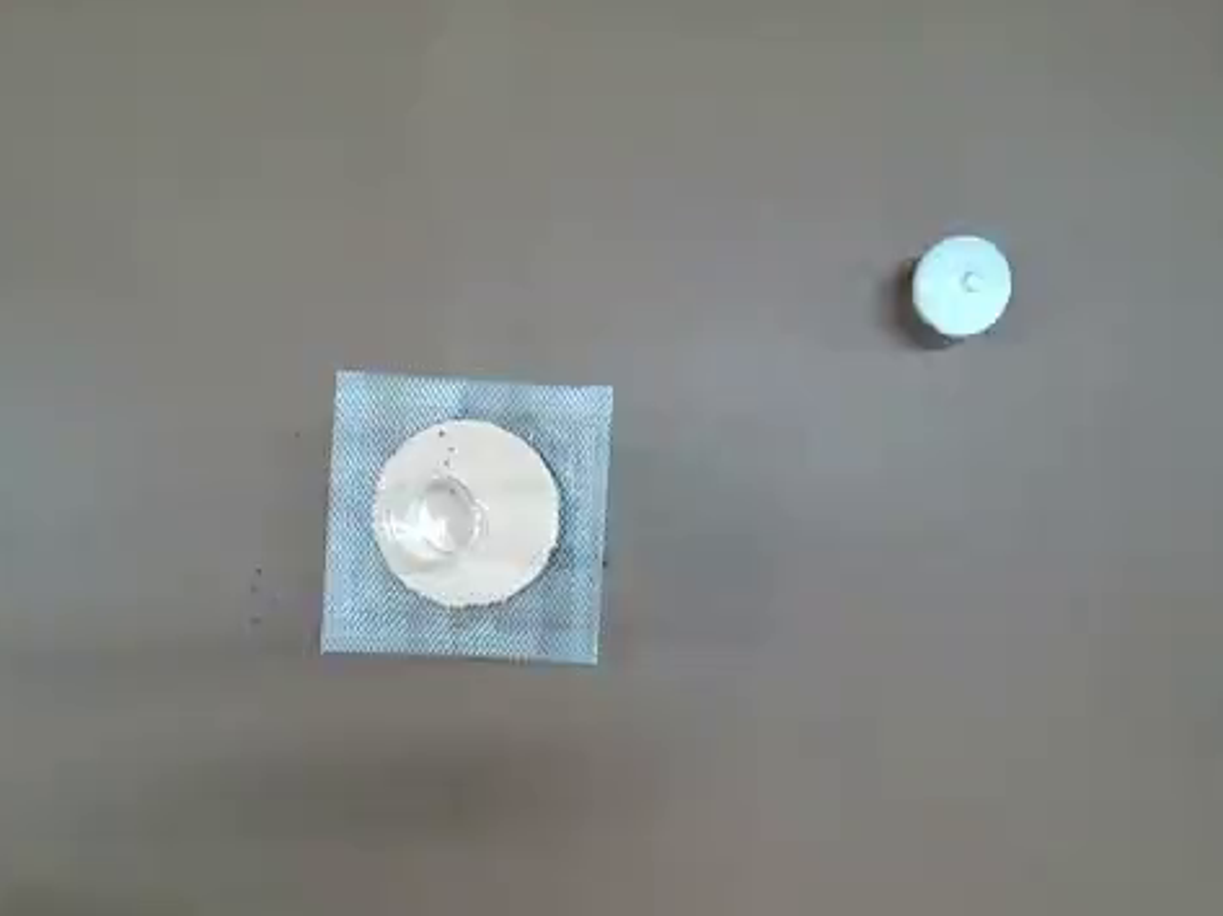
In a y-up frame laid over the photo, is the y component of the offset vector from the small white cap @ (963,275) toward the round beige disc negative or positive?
negative
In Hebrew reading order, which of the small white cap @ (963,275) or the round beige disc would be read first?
the small white cap
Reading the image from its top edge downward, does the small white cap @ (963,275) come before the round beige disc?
yes
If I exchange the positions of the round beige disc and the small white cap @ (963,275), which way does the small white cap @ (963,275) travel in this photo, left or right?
left
